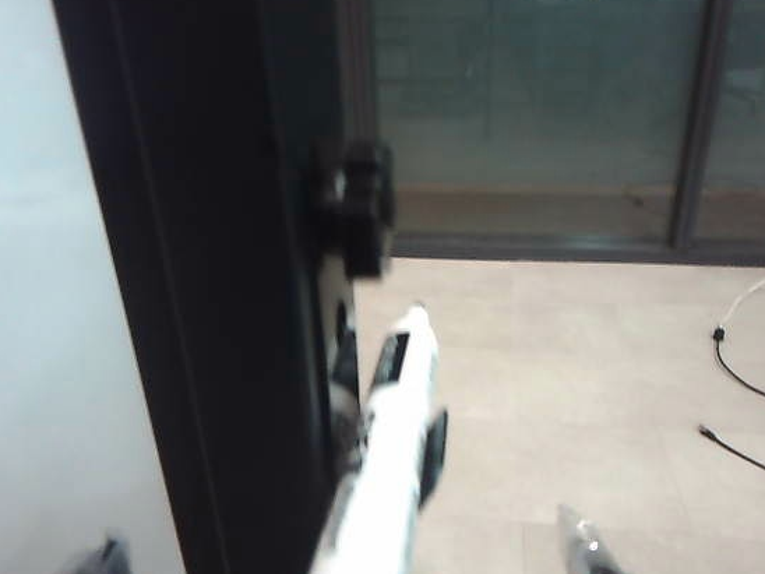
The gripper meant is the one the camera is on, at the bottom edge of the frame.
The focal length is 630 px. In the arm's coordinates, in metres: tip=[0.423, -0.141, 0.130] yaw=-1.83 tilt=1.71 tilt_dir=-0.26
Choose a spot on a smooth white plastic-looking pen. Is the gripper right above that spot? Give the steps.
Smooth white plastic-looking pen: at (377, 514)
Where the gripper would land: (347, 561)
Offset right in the image ≈ 0.005 m
Offset up in the image ≈ 0.010 m
Image right, in the arm's axes = (cos(yaw), sin(yaw)) = (cos(-1.83), sin(-1.83)) = (-0.256, -0.967)
Image up, in the arm's axes = (-sin(yaw), cos(yaw)) = (0.967, -0.256)
Move = offset right × image right + offset up × image up = 0.005 × (-0.256, -0.967) + 0.010 × (0.967, -0.256) = (0.008, -0.007) m
New position = tip + move = (0.423, -0.141) + (0.008, -0.007) = (0.431, -0.148) m
Length of the move = √(0.008² + (-0.007)²) = 0.011 m
Lined up (within 0.02 m)? 0.011 < 0.02, so yes
